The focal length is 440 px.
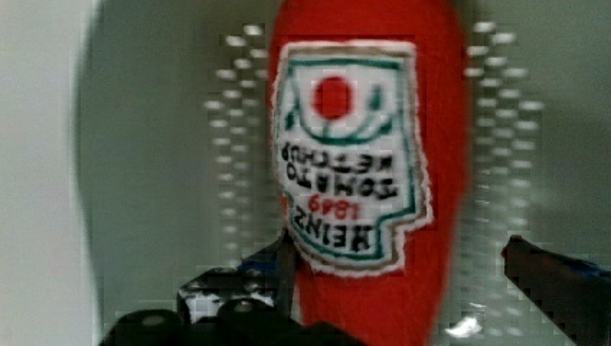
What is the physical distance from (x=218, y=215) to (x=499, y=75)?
12.1 centimetres

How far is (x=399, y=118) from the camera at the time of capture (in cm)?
13.7

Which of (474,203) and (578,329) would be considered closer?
(578,329)

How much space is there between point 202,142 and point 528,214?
0.132m

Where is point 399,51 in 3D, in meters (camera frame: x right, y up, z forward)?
(0.026, 0.035, 0.133)

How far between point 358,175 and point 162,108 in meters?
0.085

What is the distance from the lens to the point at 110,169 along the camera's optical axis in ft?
0.585

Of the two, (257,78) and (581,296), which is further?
(257,78)

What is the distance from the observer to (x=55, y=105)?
0.576 feet

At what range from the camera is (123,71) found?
173mm

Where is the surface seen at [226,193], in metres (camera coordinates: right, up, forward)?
(-0.035, -0.011, 0.183)

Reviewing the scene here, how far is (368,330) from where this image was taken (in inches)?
6.00

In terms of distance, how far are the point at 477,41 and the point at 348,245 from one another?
3.39 inches

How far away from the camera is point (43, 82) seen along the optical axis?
6.88 inches

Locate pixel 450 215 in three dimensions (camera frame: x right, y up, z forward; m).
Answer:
(0.047, -0.016, 0.152)

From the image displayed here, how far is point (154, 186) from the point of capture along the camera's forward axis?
0.590 ft

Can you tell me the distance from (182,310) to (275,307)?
2.4 cm

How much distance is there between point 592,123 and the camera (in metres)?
0.162

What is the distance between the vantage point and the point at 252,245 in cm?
18.5

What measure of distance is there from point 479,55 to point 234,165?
10.2 centimetres

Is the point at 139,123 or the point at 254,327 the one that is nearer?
the point at 254,327
